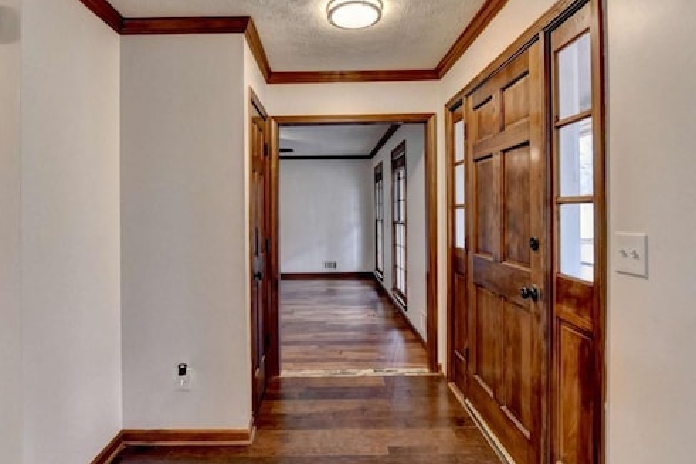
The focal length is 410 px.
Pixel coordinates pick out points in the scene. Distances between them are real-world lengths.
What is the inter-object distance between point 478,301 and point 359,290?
166 inches

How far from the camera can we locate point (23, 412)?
1568 millimetres

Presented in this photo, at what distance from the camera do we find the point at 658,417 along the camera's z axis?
1.16 m

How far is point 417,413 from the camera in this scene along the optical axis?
266 centimetres

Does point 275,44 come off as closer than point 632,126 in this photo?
No

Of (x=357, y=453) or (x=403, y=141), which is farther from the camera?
(x=403, y=141)

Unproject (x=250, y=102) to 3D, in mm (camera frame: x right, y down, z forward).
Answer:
(-600, -794, 2467)

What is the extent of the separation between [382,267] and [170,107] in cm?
517

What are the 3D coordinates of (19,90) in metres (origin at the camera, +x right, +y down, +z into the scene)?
(-1.26, -0.54, 1.52)

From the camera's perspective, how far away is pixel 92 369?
6.67 feet

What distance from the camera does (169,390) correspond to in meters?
2.34

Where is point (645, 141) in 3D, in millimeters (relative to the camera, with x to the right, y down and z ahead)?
(853, -262, 1176)

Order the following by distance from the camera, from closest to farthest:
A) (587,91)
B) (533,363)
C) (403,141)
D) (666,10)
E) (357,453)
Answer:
(666,10)
(587,91)
(533,363)
(357,453)
(403,141)

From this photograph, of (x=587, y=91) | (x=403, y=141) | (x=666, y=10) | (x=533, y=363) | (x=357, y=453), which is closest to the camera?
(x=666, y=10)

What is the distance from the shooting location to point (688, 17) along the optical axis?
1.03m

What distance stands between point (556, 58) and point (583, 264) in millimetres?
823

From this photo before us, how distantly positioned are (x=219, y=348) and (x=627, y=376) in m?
1.92

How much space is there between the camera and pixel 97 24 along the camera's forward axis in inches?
79.9

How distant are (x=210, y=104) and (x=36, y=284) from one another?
48.7 inches

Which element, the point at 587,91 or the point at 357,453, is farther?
the point at 357,453

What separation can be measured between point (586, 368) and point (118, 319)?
2.29 metres

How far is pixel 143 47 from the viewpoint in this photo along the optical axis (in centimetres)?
227

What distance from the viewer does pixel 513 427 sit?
207 cm
